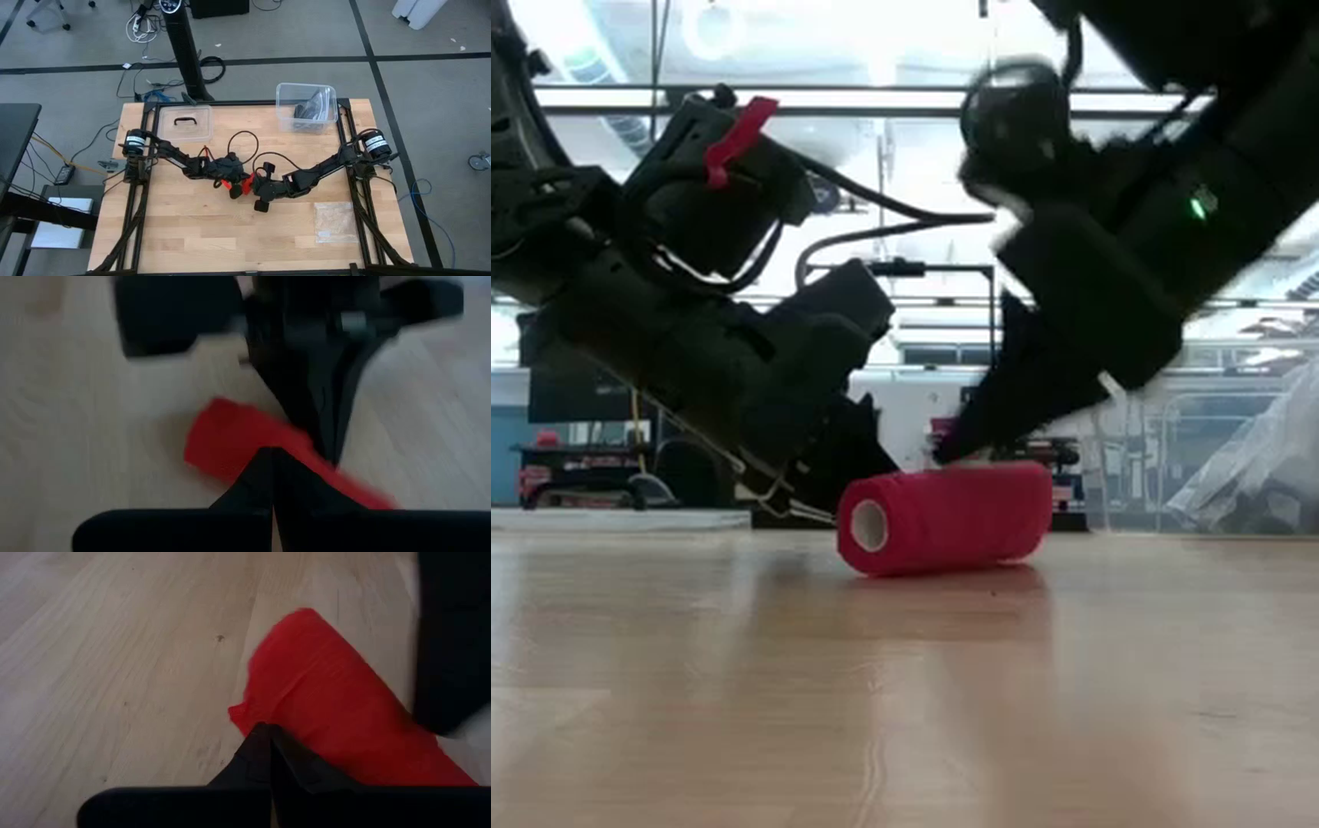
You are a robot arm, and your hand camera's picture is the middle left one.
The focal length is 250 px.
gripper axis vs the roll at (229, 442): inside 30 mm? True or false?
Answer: true
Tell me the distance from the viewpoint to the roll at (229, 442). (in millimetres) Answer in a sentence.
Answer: Along the camera's viewing axis, the roll at (229, 442) is 117 mm out.
